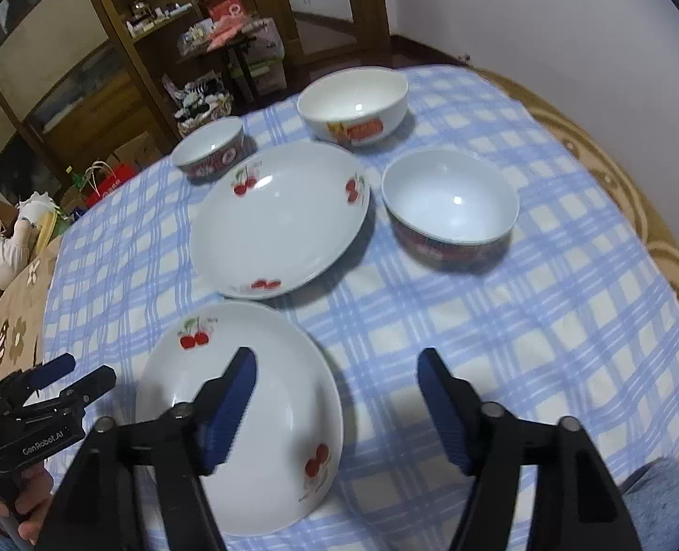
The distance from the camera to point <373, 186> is 27.9 cm.
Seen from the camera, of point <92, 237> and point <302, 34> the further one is point <302, 34>.
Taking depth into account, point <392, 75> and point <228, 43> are 97.7 cm apart.
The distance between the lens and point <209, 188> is 34.5 cm.
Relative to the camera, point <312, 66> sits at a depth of 158.0 cm.
